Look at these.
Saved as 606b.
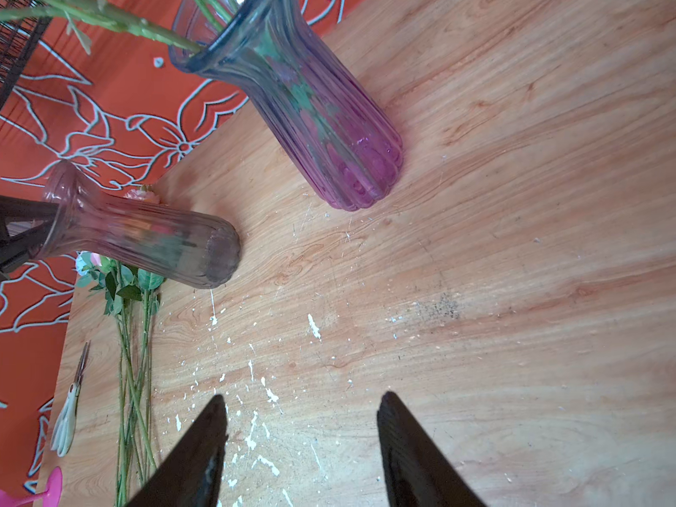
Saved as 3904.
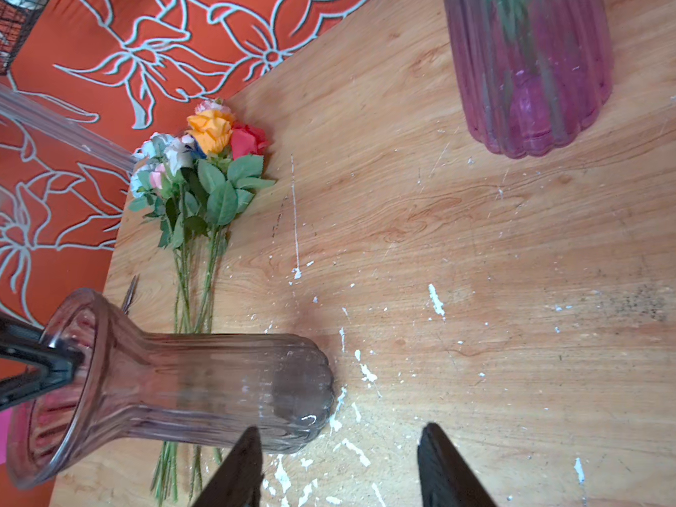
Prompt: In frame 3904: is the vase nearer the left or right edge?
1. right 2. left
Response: 1

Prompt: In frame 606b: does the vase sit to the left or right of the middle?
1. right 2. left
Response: 2

